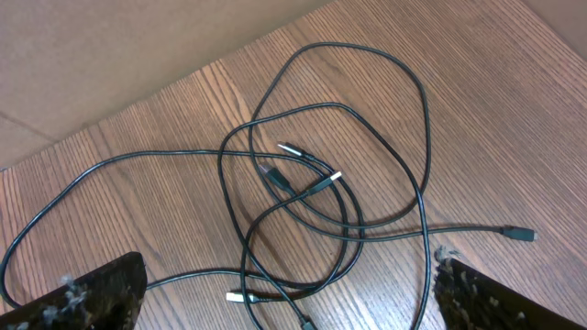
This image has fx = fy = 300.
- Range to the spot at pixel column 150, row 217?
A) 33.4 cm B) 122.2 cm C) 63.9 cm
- A
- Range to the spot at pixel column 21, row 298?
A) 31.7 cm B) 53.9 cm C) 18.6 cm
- A
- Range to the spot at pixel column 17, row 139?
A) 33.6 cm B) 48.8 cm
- A
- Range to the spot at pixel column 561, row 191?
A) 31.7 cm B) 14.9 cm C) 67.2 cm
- A
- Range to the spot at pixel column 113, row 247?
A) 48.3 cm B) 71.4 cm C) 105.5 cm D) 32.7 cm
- D
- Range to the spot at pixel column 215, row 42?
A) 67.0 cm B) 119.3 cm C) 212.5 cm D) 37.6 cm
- D
